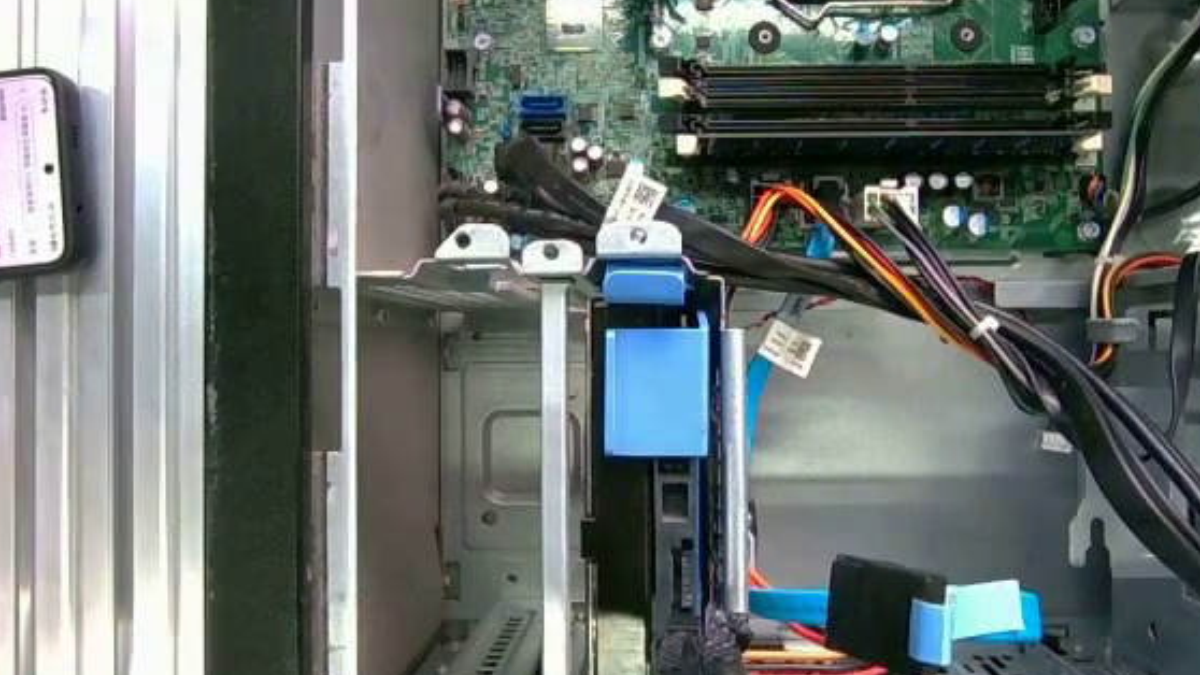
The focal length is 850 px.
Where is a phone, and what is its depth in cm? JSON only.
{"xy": [18, 117], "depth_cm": 32.6}
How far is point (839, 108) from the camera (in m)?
0.31
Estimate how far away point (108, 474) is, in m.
0.34
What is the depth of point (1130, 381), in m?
0.29
